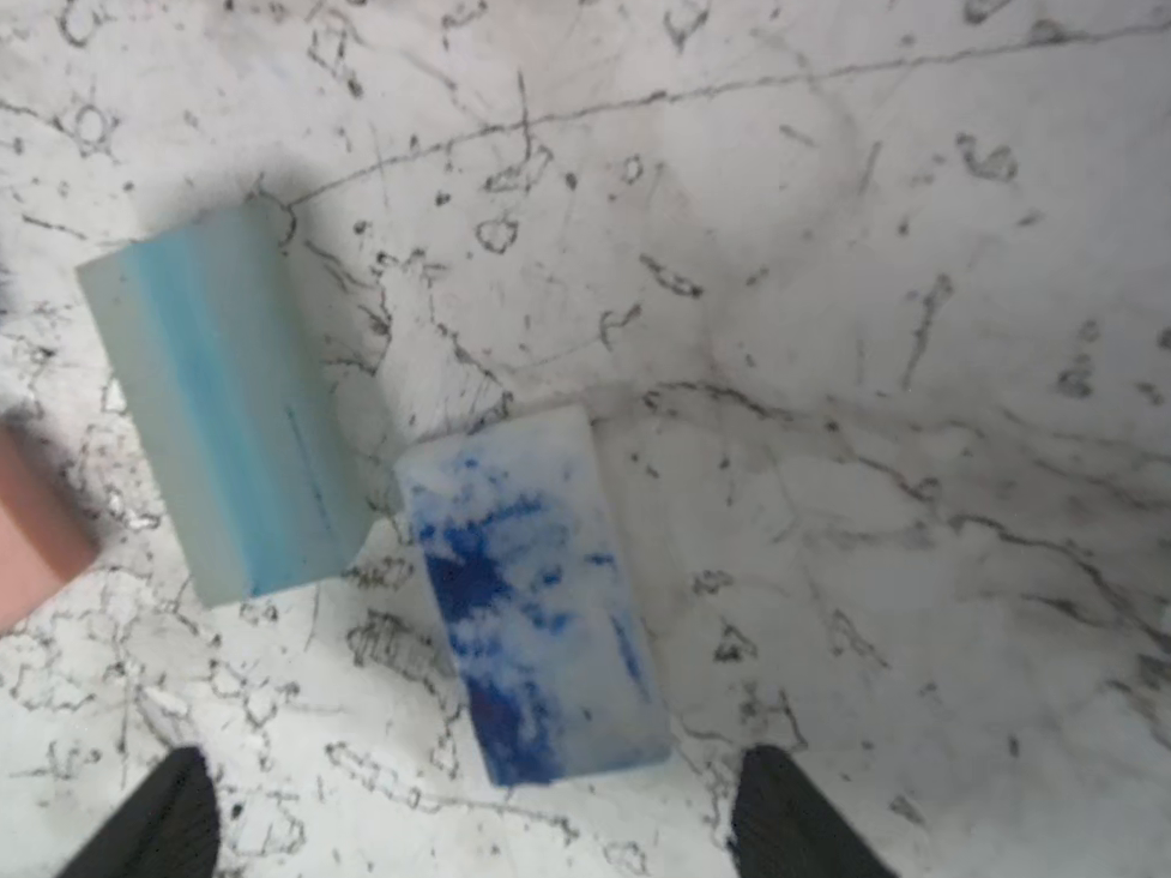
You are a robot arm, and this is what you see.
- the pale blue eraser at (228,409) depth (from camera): 10.0 centimeters
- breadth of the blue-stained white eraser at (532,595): 2.5 centimeters
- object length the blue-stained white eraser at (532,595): 4.6 centimeters
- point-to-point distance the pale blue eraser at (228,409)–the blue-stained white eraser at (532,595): 4.4 centimeters
